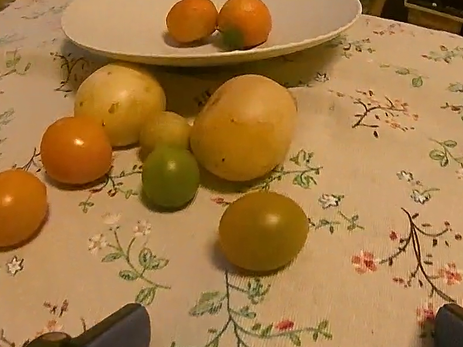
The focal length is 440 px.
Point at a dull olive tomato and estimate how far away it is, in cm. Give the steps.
Pixel: (263, 231)
Edges: (248, 274), (276, 192)
Span in pixels = √((276 - 248)² + (274 - 192)²) = 87 px
Real span ≈ 3.1 cm
Depth = focal length · real span / span in pixels = 440 · 3.1 / 87 = 15.7 cm
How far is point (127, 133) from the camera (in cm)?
21.0
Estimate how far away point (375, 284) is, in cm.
16.1
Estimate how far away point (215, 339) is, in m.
0.14
